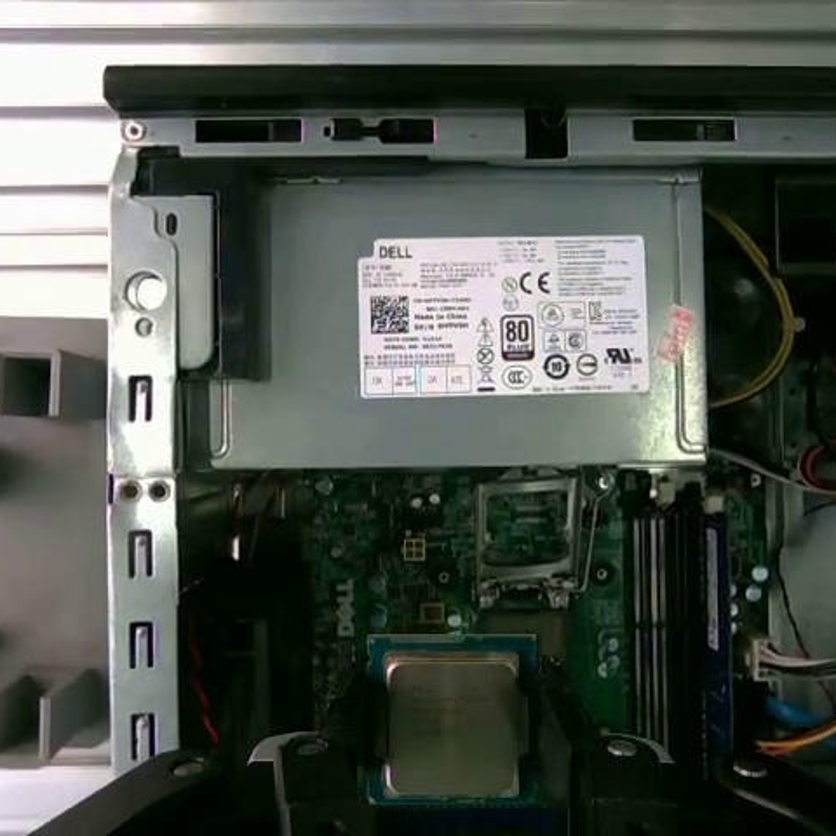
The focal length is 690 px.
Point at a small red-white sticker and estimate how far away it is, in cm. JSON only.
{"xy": [681, 321], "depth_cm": 18.6}
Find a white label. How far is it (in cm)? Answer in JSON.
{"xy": [472, 317], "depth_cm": 18.5}
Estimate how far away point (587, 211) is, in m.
0.19
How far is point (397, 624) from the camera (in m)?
0.32
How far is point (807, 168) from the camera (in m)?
0.18
